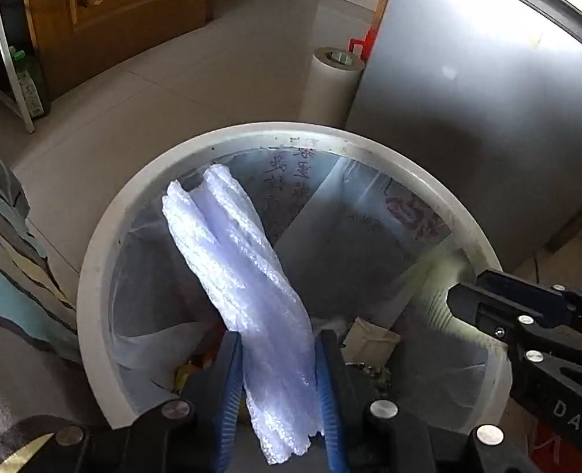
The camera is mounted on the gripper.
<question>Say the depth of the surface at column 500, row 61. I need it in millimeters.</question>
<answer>433 millimeters</answer>
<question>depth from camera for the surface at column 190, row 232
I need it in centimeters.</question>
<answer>12.1 centimeters</answer>
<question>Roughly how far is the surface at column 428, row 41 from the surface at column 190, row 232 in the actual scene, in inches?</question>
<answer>21.7 inches</answer>
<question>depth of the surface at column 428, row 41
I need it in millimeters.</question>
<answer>488 millimeters</answer>
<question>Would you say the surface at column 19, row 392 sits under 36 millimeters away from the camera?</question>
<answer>no</answer>
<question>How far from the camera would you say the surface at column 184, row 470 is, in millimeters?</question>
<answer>61 millimeters</answer>
